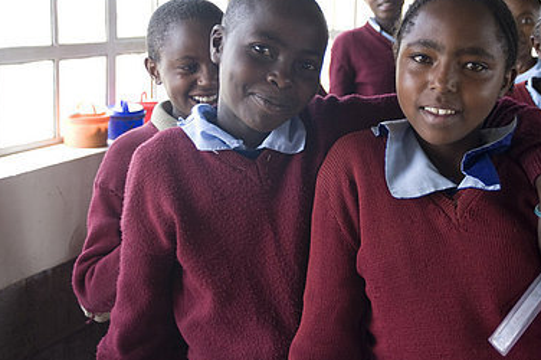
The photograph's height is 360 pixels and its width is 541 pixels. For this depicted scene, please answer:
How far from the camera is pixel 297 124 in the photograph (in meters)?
1.11

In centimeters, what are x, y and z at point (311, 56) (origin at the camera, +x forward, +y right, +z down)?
(108, 6, -18)

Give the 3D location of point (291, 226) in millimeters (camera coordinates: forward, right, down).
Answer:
(1042, 30, 67)

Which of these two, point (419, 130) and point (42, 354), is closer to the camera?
point (419, 130)

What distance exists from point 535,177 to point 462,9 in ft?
0.81

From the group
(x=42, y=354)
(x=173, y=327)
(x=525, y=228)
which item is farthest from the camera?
(x=42, y=354)

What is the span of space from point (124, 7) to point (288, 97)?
1804mm

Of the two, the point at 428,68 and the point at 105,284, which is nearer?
the point at 428,68

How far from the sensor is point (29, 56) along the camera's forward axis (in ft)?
7.51

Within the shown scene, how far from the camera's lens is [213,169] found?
1.07m

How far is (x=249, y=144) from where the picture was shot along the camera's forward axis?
1128 millimetres

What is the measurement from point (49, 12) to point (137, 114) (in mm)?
422

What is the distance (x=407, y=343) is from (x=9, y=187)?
1.43 meters

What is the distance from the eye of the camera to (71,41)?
2.47m

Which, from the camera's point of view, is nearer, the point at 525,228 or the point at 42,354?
the point at 525,228

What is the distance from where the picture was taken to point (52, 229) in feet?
7.28

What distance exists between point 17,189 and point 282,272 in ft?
4.16

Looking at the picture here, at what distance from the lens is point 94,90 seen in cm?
260

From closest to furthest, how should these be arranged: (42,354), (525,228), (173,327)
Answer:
(525,228), (173,327), (42,354)

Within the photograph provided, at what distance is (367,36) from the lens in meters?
3.13

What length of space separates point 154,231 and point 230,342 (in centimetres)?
19

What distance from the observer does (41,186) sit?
2.16 m

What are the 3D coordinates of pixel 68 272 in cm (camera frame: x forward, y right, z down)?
(233, -64, 29)
